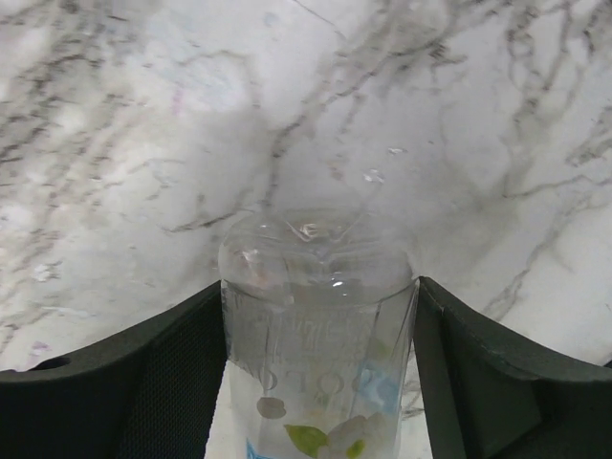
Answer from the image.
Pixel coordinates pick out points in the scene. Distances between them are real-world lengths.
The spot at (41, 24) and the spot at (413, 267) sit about 15.8 cm from each other.
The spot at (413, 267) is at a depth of 17.6 cm.
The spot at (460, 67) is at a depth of 15.4 cm.
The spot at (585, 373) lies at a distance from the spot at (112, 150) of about 15.3 cm.
